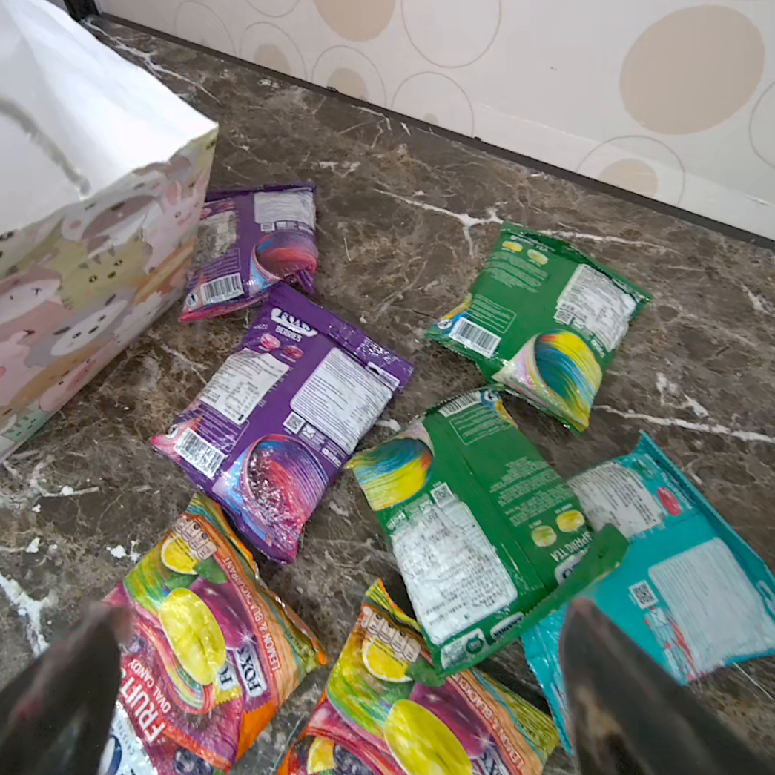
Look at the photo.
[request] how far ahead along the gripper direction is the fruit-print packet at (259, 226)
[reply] About 37.5 centimetres
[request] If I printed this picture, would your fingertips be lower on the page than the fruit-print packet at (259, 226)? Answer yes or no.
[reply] Yes
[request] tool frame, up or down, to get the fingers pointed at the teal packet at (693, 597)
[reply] Down
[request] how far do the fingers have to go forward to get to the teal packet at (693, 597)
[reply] About 13.6 centimetres
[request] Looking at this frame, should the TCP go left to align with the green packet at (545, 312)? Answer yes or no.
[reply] No
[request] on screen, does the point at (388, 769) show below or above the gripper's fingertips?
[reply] Below
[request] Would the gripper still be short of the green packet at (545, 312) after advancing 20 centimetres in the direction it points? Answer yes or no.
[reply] Yes
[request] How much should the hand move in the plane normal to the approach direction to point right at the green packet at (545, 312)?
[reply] Right by 16.8 centimetres, then down by 6.9 centimetres
